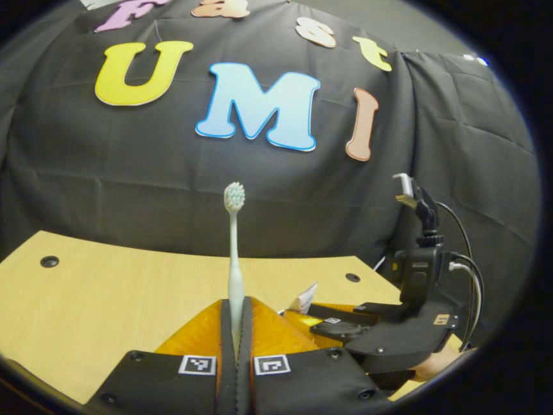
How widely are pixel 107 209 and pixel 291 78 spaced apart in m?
0.869

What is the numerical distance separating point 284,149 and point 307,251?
0.481 meters

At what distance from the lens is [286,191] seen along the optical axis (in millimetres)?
746

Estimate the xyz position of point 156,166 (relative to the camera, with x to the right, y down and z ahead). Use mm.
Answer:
(-388, -156, 578)

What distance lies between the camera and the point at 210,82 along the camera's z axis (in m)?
0.562

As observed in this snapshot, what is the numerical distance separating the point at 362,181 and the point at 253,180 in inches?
19.34

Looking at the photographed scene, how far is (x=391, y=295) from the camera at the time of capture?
607 millimetres

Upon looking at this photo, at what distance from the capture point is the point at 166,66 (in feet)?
1.597

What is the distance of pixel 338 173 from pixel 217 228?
529 mm

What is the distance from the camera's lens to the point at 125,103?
1.558ft

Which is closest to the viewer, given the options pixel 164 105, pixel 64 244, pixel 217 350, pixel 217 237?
pixel 217 350

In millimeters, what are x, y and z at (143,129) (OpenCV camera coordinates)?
(-420, -299, 526)

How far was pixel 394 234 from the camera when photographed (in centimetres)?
99.5

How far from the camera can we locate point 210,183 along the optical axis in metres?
0.659

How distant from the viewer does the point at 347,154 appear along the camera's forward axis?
0.781 m

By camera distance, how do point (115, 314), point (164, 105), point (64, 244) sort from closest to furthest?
point (115, 314) → point (64, 244) → point (164, 105)

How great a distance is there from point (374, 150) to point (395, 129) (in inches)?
8.72

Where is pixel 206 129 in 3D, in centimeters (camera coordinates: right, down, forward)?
(-21.6, -29.0, 59.9)

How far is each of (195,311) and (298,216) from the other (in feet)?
1.764

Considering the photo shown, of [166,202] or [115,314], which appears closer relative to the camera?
[115,314]

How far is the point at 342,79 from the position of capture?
2.268ft

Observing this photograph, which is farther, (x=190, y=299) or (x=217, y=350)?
(x=190, y=299)

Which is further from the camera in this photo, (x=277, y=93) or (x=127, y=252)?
(x=277, y=93)
